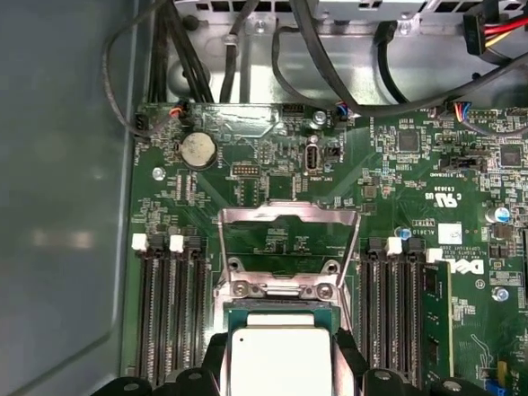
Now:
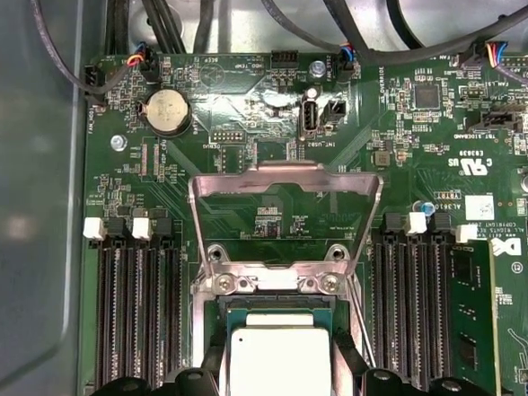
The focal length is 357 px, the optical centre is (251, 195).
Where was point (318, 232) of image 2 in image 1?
[317, 249]
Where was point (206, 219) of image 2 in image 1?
[226, 237]
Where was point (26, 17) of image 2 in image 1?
[98, 83]
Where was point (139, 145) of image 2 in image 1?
[175, 175]
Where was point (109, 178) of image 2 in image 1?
[150, 201]
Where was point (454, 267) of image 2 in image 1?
[425, 282]
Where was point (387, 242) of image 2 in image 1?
[371, 260]
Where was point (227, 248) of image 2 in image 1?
[243, 260]
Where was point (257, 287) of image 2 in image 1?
[266, 293]
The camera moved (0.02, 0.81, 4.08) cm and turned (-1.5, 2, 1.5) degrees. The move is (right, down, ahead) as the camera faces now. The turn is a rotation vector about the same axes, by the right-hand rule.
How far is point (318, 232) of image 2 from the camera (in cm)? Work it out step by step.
In image 1: (317, 249)
Lens distortion: small
With the camera's turn undone = (317, 249) rotated by (1.5, -2, -1.5) degrees = (305, 238)
Disparity in x = 305 - 318 = -13 px
Pixels from centre = 305 - 251 = 54 px
Depth = (focal length * move right - pixels from centre * move ahead) / disparity = (357 * 0.02 - 54 * 4.08) / (-13) = (7.14 - 220.32) / (-13) = -213.18 / (-13) = 16.4 cm
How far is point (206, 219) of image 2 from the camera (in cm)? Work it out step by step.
In image 1: (226, 237)
Lens distortion: small
With the camera's turn undone = (226, 237) rotated by (1.5, -2, -1.5) degrees = (215, 228)
Disparity in x = 215 - 206 = 9 px, too small to triangulate
Depth ~ 16.5 cm
